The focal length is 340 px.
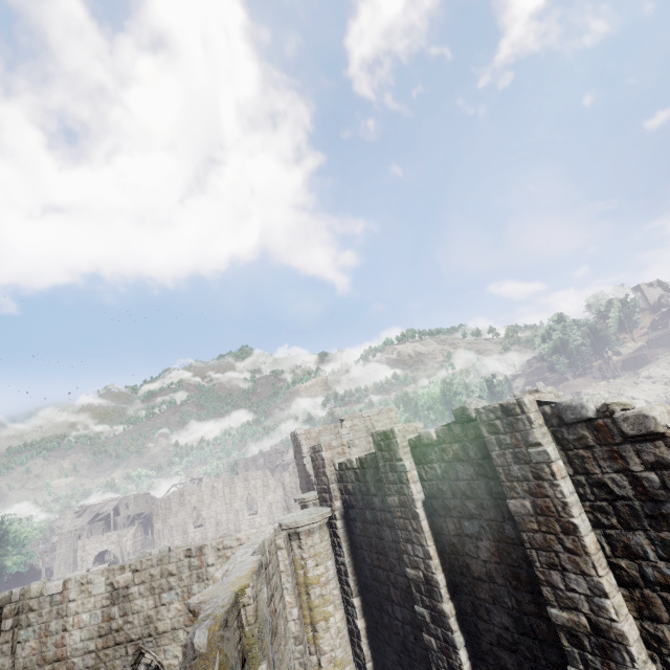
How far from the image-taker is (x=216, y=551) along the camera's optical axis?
1227 centimetres

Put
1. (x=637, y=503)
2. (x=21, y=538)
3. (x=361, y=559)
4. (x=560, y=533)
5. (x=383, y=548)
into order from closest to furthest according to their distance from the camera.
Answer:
(x=637, y=503)
(x=560, y=533)
(x=383, y=548)
(x=361, y=559)
(x=21, y=538)

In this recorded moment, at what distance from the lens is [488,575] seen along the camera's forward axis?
325 inches

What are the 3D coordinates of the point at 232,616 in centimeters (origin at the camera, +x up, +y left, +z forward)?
(-574, 208, 684)

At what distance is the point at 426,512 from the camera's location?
977 centimetres

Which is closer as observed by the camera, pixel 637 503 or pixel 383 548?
pixel 637 503

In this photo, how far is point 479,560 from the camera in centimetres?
845

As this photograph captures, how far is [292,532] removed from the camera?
42.7ft

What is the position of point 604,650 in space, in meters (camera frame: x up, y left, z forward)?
(-5.62, -4.80, 5.97)

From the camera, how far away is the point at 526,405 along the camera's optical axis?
707cm

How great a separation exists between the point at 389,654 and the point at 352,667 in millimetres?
1670

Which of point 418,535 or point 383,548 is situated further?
point 383,548

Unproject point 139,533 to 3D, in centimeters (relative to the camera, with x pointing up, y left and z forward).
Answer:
(-2978, 2930, 5028)

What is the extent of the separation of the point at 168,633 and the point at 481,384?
211ft

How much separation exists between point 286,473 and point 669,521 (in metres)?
48.0

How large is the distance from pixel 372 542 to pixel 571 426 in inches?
336

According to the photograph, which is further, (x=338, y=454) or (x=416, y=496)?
(x=338, y=454)

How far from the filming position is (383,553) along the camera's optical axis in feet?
38.0

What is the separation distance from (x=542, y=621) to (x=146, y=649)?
41.4ft

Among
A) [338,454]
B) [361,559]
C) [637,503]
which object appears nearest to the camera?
[637,503]

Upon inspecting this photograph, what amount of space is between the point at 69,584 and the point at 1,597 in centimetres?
209

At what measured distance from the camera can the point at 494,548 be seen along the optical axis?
8.12 meters

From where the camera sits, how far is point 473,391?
2719 inches
